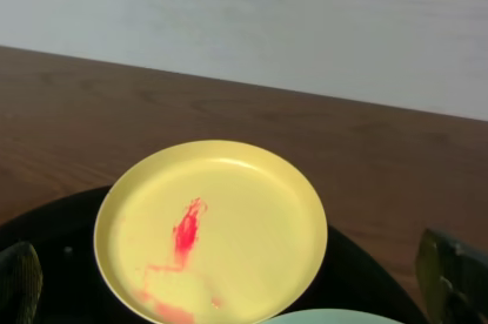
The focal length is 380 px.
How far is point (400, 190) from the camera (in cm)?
40.0
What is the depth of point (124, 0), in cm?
64.7
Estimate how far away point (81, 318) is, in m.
0.262
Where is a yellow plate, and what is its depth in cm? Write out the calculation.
Location: (211, 227)
Opposite edges: (94, 237), (326, 237)
Span in pixels = 326 − 94 = 232 px
Physical span ≈ 17.9 cm
Depth = focal length × physical span ÷ span in pixels = 380 × 17.9 ÷ 232 = 29.3 cm
